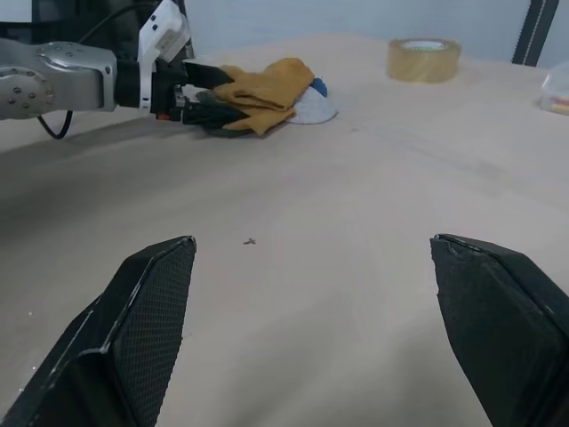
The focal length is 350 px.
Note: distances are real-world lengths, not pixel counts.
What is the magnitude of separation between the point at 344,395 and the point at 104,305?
0.12 m

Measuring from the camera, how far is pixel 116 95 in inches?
14.00

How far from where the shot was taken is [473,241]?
0.08 m

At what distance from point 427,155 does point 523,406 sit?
0.29 meters

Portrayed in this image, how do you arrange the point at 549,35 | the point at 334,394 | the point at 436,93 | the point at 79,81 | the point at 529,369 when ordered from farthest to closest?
1. the point at 549,35
2. the point at 436,93
3. the point at 79,81
4. the point at 334,394
5. the point at 529,369

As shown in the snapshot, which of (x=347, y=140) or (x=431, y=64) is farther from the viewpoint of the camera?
(x=431, y=64)

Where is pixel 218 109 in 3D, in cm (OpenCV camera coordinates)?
(-6.8, -11.4, 39.1)

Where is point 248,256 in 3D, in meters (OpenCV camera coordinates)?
(-0.020, 0.029, 0.227)

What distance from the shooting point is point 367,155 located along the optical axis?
33.4cm

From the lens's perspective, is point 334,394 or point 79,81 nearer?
point 334,394

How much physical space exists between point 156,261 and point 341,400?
10.9 cm

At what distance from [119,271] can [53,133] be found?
42.4 centimetres

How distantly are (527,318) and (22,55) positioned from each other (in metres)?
0.40

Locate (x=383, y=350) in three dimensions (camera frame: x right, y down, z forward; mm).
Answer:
(48, 63, 158)

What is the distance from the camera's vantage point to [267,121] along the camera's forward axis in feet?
1.26

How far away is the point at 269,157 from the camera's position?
1.115 ft

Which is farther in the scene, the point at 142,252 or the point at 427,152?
the point at 427,152

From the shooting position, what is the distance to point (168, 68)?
369 millimetres

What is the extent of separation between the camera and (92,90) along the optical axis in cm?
33.9

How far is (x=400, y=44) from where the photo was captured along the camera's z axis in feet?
1.77

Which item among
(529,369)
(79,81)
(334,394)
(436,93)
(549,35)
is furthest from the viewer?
(549,35)

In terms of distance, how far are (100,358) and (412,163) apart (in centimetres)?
30.6

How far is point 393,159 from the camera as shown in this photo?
32.4 centimetres
